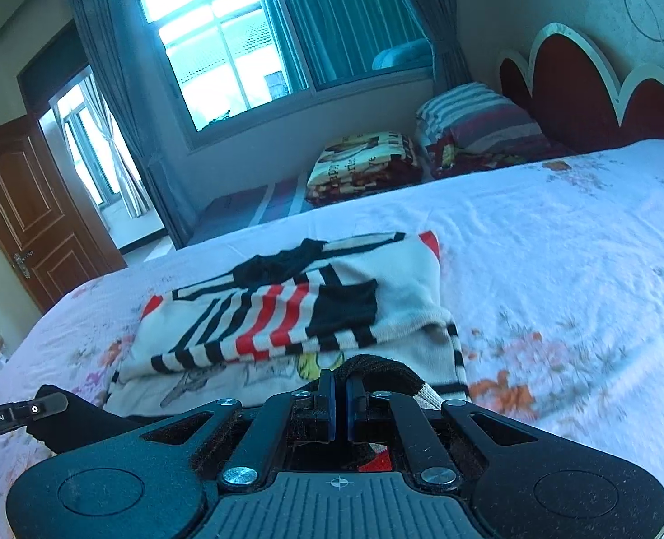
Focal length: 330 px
Seen from the camera, point 392,95 lies at a depth of 1.76 meters.
The distance from the camera to point 572,131 is 1.13 meters.
The distance from the camera to point 577,146 comes out to 1.13 meters.
The distance from point 392,95 to point 572,131 is 1.03 meters.
The distance from the camera to point 211,193 comes out to 2.06 meters.
